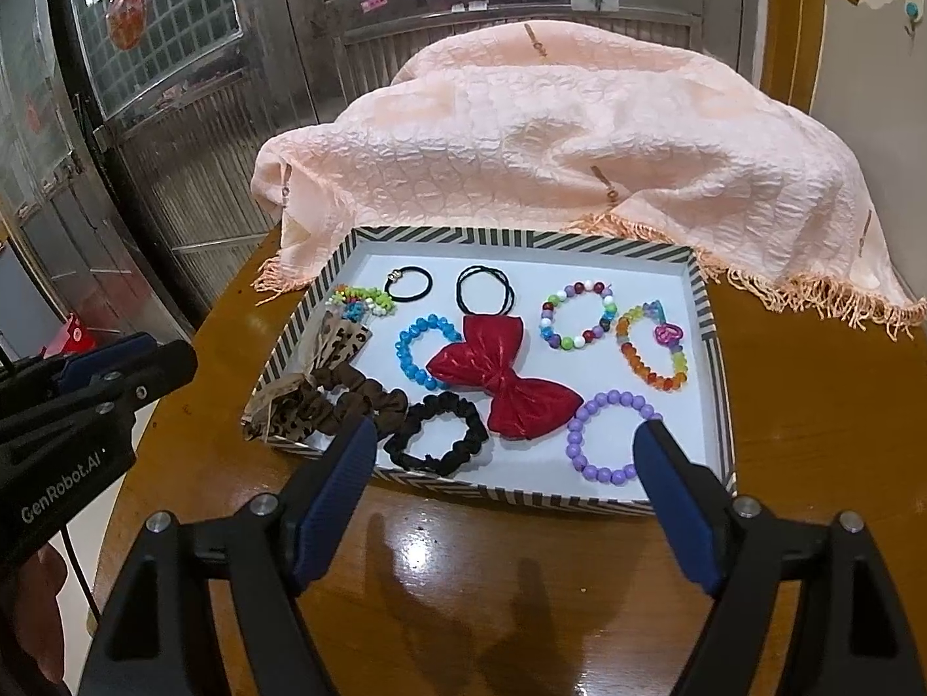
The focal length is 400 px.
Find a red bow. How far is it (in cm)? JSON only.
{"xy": [528, 407], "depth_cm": 25.9}
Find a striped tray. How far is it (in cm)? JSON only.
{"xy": [528, 473], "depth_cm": 24.6}
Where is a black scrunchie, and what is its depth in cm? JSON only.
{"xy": [448, 401], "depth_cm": 27.0}
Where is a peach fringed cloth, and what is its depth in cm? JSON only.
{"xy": [513, 126], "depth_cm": 37.6}
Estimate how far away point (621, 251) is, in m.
0.348
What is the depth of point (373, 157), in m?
0.391
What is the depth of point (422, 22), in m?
0.529
